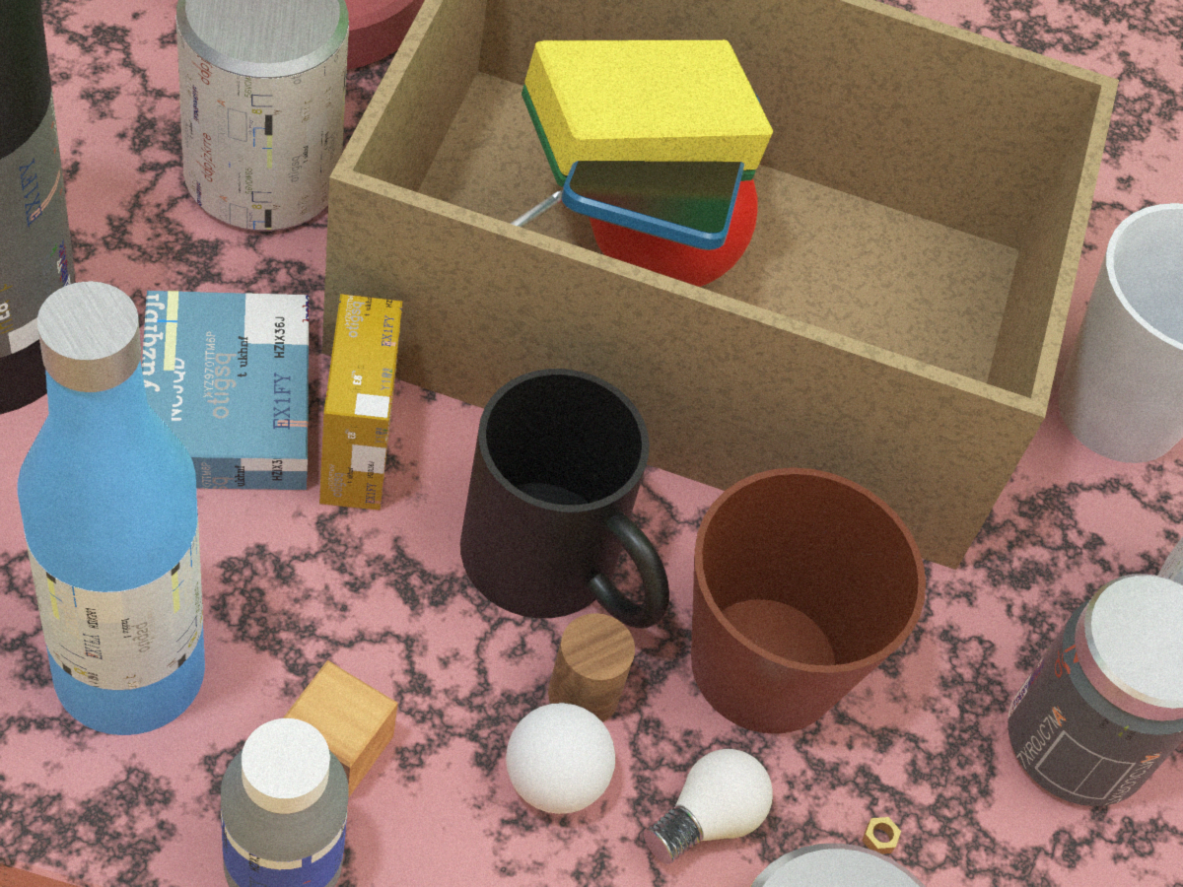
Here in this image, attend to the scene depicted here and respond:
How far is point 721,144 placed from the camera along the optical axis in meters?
0.847

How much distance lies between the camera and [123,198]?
923mm

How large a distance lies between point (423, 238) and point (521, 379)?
0.237 ft

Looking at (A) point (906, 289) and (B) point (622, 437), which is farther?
(A) point (906, 289)

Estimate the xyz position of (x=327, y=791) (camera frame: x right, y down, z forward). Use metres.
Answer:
(-0.093, 0.122, 0.691)

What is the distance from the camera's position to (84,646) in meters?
0.715

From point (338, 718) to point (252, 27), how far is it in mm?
302

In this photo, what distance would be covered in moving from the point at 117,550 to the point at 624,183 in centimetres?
27.6

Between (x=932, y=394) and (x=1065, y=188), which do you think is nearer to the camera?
(x=932, y=394)

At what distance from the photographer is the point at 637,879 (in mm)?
771

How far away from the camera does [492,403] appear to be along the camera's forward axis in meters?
0.783

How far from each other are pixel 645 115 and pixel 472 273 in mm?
102

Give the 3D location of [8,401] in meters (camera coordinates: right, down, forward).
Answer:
(-0.250, -0.018, 0.844)

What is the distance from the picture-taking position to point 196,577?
2.366 feet

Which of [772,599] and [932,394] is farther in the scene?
[772,599]

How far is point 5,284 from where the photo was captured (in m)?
0.783

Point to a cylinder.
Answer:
(592,664)

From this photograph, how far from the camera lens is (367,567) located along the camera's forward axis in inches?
32.76

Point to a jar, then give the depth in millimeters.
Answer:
[1105, 694], 750 millimeters
